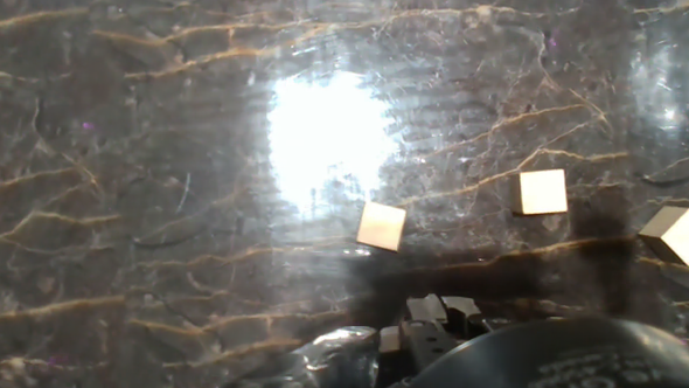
The point at (369, 285) is at a depth of 26.7 cm.
Along the camera's viewing axis, the point at (30, 140) is 27.2 cm out.
The distance from the camera to the point at (599, 288) comes out to 26.4 cm.
distance from the point at (369, 285) to the point at (30, 140) is roughly 18.8 cm
The point at (304, 54) lies at roughly 26.9 cm from the camera.
From the look of it, the point at (315, 258) is 26.8 cm from the camera.
